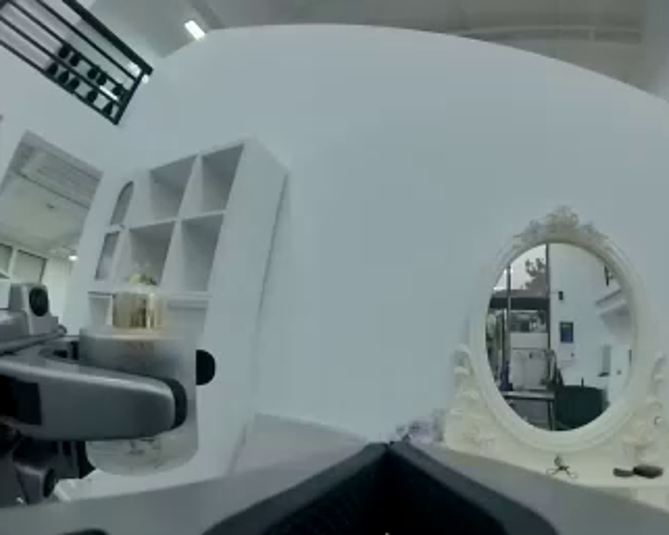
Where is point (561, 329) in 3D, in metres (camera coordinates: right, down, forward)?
(0.656, 0.176, 0.760)

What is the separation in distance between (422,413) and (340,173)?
958mm

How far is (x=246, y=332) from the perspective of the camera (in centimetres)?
117.0

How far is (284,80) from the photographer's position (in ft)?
5.63

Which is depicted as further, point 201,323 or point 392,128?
point 392,128

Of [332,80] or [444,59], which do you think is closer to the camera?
[444,59]

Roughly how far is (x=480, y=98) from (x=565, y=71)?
1.329 ft

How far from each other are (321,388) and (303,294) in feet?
1.15

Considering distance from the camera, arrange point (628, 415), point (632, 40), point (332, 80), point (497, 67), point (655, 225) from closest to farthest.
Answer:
point (628, 415) < point (655, 225) < point (497, 67) < point (332, 80) < point (632, 40)

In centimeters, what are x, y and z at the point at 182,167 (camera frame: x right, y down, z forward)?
(-71.1, -46.5, 141.0)

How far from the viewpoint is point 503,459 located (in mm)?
692

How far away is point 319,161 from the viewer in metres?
1.36

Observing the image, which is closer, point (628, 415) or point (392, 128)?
point (628, 415)

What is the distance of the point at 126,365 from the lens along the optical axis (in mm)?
130

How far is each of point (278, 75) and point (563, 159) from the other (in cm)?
161.0

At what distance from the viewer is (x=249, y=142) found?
121.1cm

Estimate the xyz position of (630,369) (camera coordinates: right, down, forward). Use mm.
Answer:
(828, 281, 629)

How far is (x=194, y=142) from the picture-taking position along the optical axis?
189.3cm

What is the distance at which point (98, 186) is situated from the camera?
8.007ft

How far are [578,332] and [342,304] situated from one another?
764 millimetres

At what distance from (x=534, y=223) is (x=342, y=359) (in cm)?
75.1

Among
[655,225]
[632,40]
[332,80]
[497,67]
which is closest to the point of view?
[655,225]

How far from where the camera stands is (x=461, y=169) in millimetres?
1044
